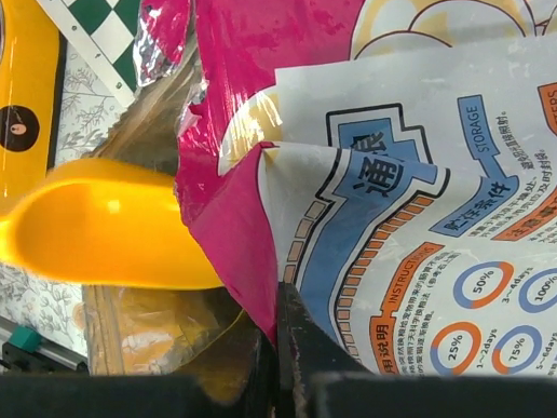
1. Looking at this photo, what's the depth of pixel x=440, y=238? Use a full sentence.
As far as I can tell, pixel x=440, y=238 is 164 mm from the camera.
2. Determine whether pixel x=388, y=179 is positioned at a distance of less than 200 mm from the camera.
Yes.
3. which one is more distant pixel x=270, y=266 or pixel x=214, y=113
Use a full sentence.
Ranking pixel x=270, y=266 and pixel x=214, y=113 by depth, the farther comes out as pixel x=214, y=113.
